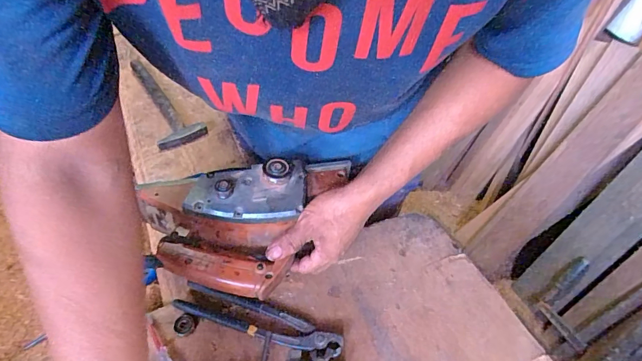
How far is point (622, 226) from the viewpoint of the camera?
3.631 feet

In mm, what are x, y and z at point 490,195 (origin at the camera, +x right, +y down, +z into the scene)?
(662, 58, 1543)

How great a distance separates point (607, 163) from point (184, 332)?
1.249 metres

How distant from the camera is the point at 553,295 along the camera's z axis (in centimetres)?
123.0

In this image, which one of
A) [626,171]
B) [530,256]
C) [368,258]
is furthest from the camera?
[530,256]

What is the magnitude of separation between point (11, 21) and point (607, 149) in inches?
55.04

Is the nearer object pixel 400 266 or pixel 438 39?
pixel 438 39

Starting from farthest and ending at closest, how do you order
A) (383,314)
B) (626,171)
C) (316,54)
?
(626,171) > (383,314) > (316,54)

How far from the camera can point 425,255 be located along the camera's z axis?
571mm

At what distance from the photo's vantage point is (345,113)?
412mm

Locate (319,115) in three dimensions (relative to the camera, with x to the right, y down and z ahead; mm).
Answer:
(-1, -69, 415)

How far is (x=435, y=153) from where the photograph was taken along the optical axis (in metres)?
0.437

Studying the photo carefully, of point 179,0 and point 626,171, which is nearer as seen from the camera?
point 179,0

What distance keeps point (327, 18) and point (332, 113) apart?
0.458 ft

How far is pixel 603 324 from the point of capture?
3.622 feet

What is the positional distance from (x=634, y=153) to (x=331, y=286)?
1.071 metres

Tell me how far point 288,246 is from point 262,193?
0.073 metres

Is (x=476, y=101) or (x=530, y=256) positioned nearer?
(x=476, y=101)

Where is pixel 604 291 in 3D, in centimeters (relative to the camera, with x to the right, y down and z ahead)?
(79.0, 30.9, 110.2)

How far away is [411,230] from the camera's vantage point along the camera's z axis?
1.960ft

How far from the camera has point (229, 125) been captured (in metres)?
0.758

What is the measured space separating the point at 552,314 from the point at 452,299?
91.5 centimetres

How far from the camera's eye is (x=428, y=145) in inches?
17.14
